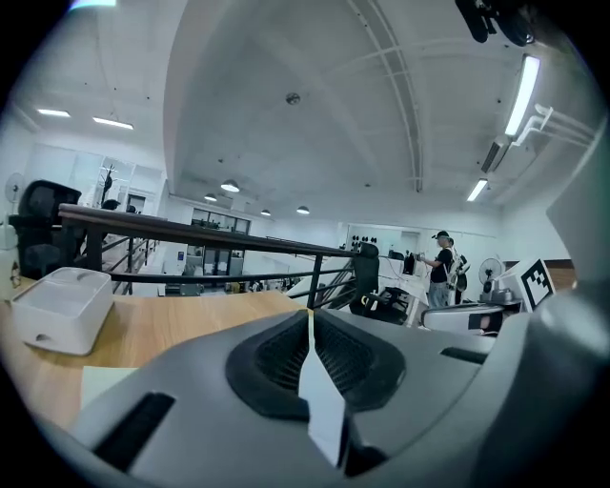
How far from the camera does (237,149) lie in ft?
11.397

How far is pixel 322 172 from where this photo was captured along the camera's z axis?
4.590m

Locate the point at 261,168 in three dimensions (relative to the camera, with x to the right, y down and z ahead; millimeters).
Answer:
(-1544, -2548, 4514)

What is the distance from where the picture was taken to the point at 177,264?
503.1cm

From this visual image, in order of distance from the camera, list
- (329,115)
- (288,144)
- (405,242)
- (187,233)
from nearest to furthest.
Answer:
(187,233)
(329,115)
(288,144)
(405,242)

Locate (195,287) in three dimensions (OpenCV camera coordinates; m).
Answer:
(-4.286, 1.748, 4.647)

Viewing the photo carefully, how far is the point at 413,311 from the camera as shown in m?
1.382

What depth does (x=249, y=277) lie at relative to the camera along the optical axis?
0.770 meters

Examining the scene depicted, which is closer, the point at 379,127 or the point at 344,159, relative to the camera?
the point at 379,127

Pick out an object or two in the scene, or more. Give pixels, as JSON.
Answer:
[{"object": "sheet", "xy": [322, 401]}]

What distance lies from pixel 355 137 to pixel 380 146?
0.689m

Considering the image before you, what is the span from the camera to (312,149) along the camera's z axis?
139.24 inches

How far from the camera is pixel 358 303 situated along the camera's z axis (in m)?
1.460

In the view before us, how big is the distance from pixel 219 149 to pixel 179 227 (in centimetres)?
441.8

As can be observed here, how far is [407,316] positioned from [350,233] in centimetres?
536.2

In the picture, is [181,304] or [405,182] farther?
[405,182]

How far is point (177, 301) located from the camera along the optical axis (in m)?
0.382

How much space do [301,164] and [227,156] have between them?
2355 millimetres
